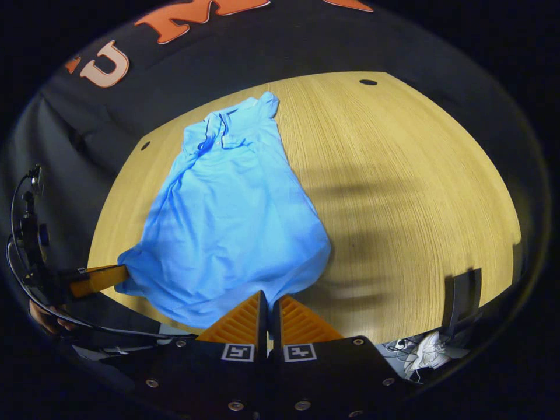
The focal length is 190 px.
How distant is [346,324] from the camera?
14.4 cm

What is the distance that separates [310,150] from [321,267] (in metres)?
0.195

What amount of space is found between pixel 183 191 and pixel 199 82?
50.4 cm

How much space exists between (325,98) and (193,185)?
14.22 inches

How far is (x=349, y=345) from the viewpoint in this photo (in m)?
0.061

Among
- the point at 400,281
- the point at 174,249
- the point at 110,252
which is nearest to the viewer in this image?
the point at 400,281

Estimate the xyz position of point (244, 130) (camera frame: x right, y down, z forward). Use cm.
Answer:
(-6.7, -17.6, 32.9)

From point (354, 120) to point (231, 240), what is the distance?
12.01 inches

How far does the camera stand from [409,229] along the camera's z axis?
0.172 meters

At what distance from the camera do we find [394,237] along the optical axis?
0.570 ft

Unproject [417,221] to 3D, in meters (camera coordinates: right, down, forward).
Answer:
(0.158, 0.013, 0.172)

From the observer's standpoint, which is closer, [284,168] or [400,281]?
[400,281]

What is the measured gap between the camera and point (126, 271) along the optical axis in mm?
195

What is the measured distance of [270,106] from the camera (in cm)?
35.4

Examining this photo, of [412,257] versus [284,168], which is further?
[284,168]

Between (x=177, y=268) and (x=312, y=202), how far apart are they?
0.204 meters

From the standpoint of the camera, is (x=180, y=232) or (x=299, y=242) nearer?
(x=299, y=242)

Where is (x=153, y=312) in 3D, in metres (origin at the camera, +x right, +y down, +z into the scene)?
(-0.189, 0.177, 0.193)

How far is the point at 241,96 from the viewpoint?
19.85 inches

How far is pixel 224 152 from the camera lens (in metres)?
0.314

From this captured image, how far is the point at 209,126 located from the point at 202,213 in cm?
25.4

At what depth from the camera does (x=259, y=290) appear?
0.137 meters

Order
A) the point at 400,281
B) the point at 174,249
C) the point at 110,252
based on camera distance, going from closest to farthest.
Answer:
1. the point at 400,281
2. the point at 174,249
3. the point at 110,252
